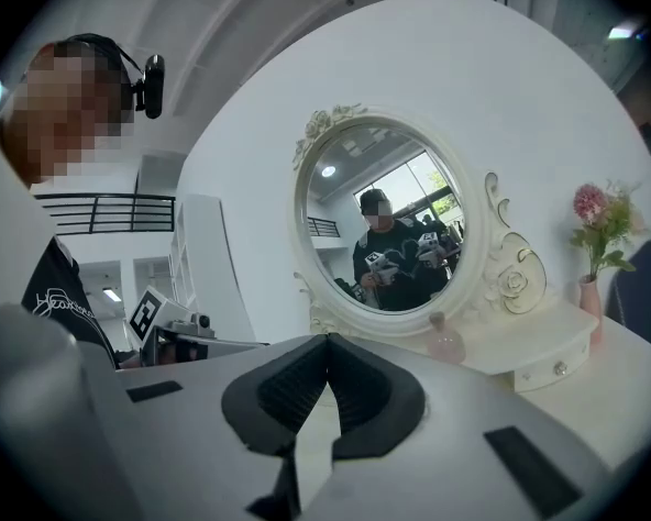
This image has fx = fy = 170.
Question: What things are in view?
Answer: There is a round white-framed mirror, a vase of flowers, a small pink bottle, a white vanity with a drawer, a black railing, a person and a black-tipped gripper.

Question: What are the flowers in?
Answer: A pink vase.

Question: Distance from the container at (447, 344) to the spot at pixel (306, 254)?
Answer: approx 45 cm

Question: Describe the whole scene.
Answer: A gripper with black jaws faces a white vanity with an ornate round mirror, a pink bottle and flowers at the right. A person wearing a cap and a head-mounted device stands at the left, and the mirror shows a person in dark clothes holding devices with black-and-white markers. The room is bright and mostly white, with a black railing in the background.

